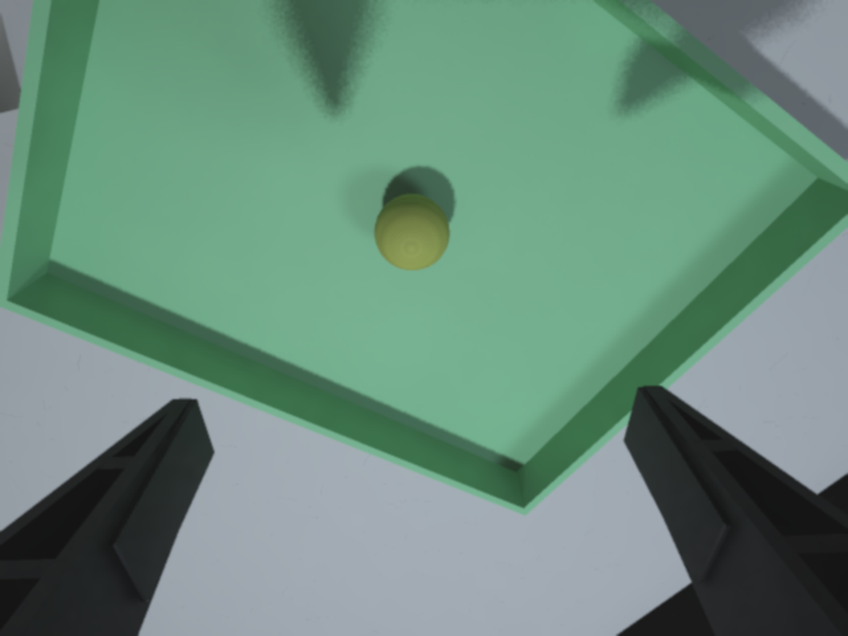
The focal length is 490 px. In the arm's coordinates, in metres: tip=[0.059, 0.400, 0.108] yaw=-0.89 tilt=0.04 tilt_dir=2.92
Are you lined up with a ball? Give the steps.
Ball: pixel (411, 232)
Going straight down, the gripper lands at: (422, 249)
Gap right in the picture ≈ -0.004 m
Gap up in the picture ≈ 0.007 m
Picture right, in the arm's axes = (cos(yaw), sin(yaw)) = (cos(-0.89), sin(-0.89)) = (0.629, -0.777)
Picture up, in the arm's axes = (-sin(yaw), cos(yaw)) = (0.777, 0.629)
Move = gap right · picture right + gap up · picture up = -0.004 · (0.629, -0.777) + 0.007 · (0.777, 0.629) = (0.003, 0.008) m
Goal = tip + move = (0.059, 0.400) + (0.003, 0.008) = (0.062, 0.408) m
Distance to move = √(0.003² + 0.008²) = 0.009 m
Lined up (within 0.02 m)? 0.009 < 0.02, so yes
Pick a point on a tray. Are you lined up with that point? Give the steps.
Tray: pixel (323, 113)
Going straight down, the gripper lands at: (422, 249)
Gap right in the picture ≈ -0.041 m
Gap up in the picture ≈ 0.048 m
Picture right, in the arm's axes = (cos(yaw), sin(yaw)) = (cos(-0.89), sin(-0.89)) = (0.629, -0.777)
Picture up, in the arm's axes = (-sin(yaw), cos(yaw)) = (0.777, 0.629)
Move = gap right · picture right + gap up · picture up = -0.041 · (0.629, -0.777) + 0.048 · (0.777, 0.629) = (0.012, 0.062) m
Goal = tip + move = (0.059, 0.400) + (0.012, 0.062) = (0.071, 0.462) m
Distance to move = √(0.012² + 0.062²) = 0.063 m
Lined up (within 0.02 m)? 0.063 ≥ 0.02, so no
